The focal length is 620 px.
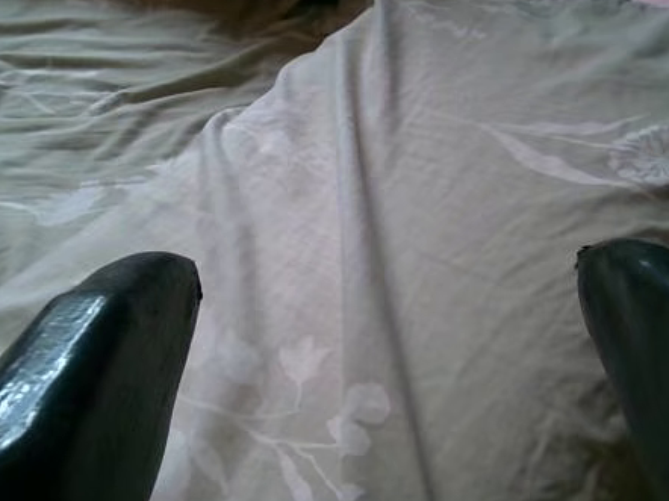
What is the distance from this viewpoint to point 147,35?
2.495 feet

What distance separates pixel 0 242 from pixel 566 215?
0.47 m

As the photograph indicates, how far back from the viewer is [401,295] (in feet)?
1.01

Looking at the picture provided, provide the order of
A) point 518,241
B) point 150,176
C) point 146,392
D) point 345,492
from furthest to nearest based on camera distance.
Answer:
1. point 150,176
2. point 518,241
3. point 345,492
4. point 146,392

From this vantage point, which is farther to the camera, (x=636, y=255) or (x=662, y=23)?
(x=662, y=23)

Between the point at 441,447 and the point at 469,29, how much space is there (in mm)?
366

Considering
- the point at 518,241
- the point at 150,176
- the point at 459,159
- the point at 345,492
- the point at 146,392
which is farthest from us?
the point at 150,176

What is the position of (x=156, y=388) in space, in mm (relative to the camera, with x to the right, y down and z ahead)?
(-25, 19, 87)

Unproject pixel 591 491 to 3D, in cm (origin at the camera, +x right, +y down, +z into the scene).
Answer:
(10.7, 10.1, 24.3)

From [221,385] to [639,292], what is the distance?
0.23 m

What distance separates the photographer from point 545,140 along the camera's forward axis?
37.9 cm

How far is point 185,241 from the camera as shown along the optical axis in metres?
0.37

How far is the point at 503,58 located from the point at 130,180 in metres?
0.36

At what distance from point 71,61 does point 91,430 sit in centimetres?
76.5

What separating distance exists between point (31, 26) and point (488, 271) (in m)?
0.73

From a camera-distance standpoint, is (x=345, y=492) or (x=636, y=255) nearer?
(x=636, y=255)

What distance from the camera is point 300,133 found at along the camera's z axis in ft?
1.42

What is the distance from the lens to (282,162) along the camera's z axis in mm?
413

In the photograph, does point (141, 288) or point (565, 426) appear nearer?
point (141, 288)

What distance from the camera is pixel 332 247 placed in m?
0.35

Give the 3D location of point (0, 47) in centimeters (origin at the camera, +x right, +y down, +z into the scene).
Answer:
(-40.8, -24.9, 76.9)

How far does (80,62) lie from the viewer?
0.73 metres

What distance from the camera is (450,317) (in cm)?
29.4
